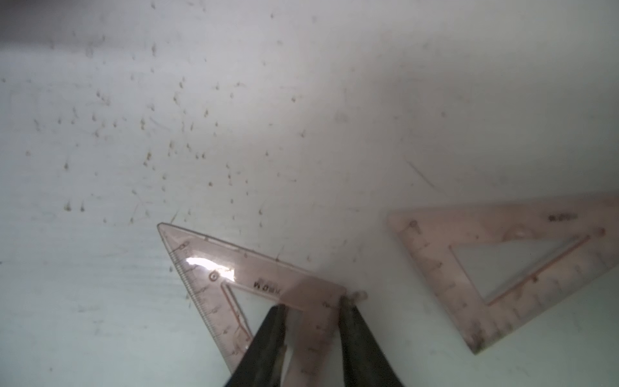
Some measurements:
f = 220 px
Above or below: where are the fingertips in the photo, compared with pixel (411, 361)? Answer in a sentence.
The fingertips appear above pixel (411, 361) in the photo.
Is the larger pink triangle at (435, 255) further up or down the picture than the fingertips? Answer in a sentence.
In the picture, the larger pink triangle at (435, 255) appears further up.
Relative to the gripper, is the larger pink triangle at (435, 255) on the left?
no
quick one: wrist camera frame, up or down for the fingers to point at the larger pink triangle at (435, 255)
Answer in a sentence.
In image space, the end effector points at the larger pink triangle at (435, 255) after moving up.
